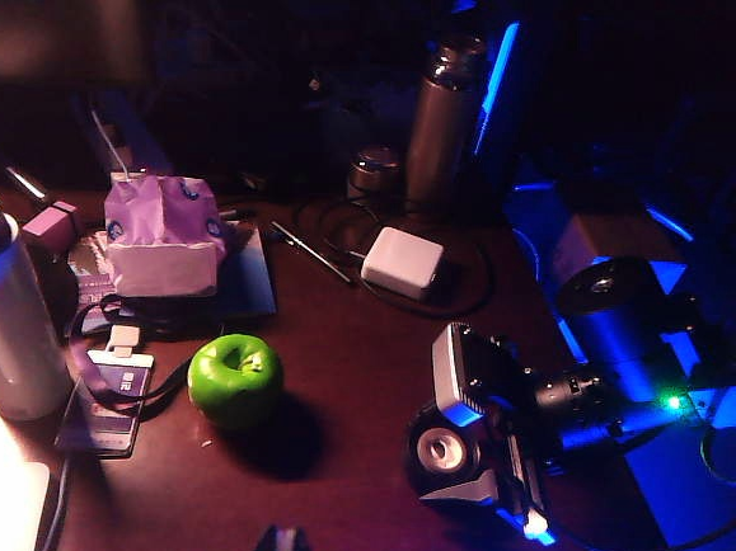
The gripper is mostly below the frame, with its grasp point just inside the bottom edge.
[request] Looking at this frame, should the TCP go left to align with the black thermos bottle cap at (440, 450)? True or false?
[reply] false
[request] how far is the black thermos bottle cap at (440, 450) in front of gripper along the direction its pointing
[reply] That'd be 291 mm.
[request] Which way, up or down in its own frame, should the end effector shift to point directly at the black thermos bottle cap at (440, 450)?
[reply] Go down.
